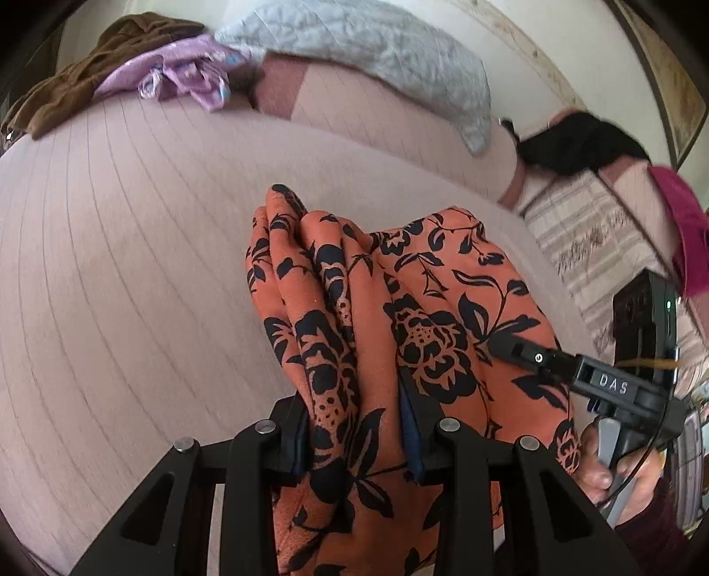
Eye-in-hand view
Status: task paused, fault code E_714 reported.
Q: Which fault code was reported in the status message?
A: The reported fault code is E_714.
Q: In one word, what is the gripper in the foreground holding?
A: Fabric
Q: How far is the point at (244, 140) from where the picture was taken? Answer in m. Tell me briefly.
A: Around 0.317 metres.
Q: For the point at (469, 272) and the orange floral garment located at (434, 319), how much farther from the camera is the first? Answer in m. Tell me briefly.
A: Around 0.045 metres, I think.
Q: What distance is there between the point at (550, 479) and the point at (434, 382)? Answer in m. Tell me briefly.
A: Somewhere around 0.080 metres.
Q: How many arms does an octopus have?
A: An octopus has eight arms.
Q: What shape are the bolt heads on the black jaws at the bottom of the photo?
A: Small and round
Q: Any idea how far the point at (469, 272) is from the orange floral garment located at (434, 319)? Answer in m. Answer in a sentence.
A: It's about 0.071 metres.
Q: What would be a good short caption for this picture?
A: Gripper lifting orange floral cloth
